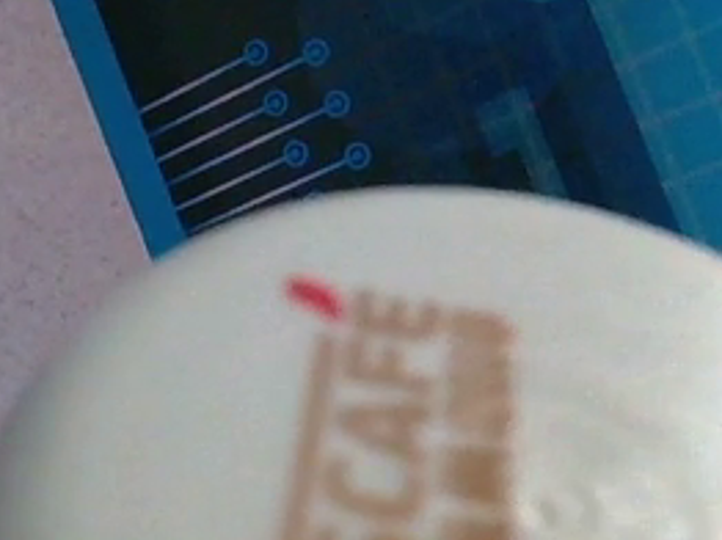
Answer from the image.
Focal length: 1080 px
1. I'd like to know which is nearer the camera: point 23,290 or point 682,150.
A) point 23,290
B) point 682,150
A
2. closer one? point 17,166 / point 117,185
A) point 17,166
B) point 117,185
A
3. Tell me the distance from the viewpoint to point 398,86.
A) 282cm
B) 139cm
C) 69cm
C
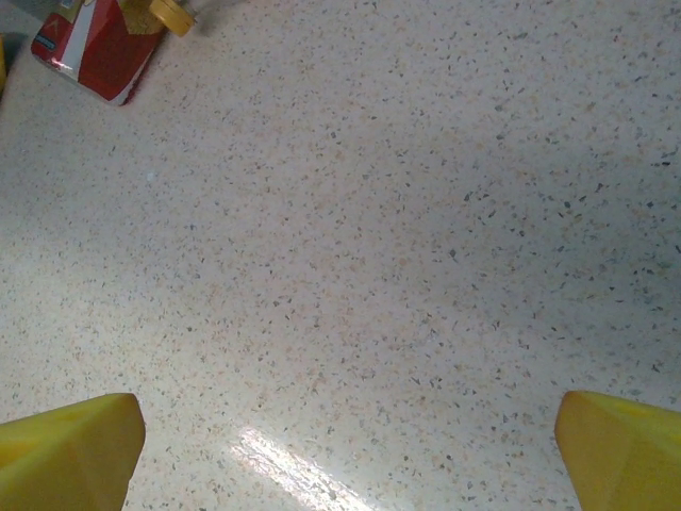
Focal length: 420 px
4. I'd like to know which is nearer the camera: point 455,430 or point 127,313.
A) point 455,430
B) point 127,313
A
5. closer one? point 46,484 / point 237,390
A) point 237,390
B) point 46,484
B
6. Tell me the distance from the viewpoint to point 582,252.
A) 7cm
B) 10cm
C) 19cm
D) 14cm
C
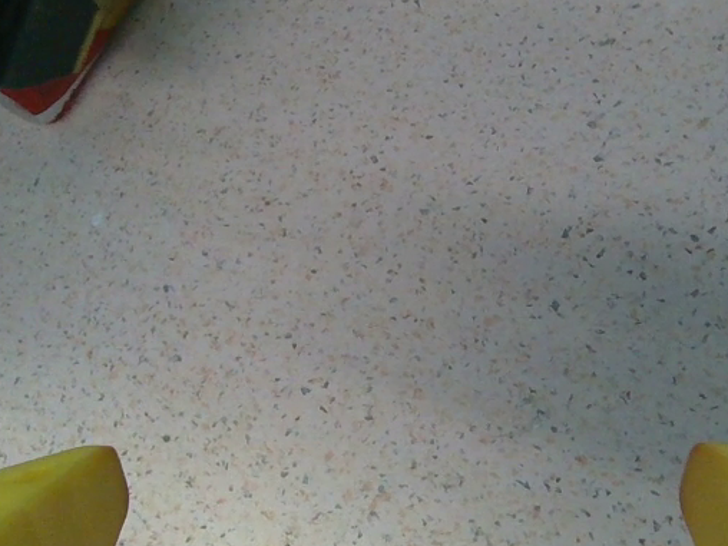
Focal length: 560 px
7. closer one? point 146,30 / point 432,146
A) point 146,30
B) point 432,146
B
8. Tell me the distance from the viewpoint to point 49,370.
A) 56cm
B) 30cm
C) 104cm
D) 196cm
B
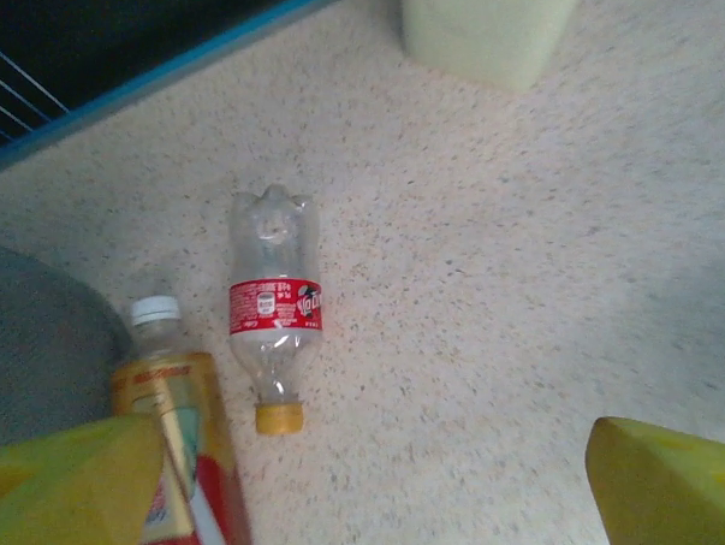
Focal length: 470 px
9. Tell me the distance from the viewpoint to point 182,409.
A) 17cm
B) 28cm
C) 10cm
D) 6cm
B
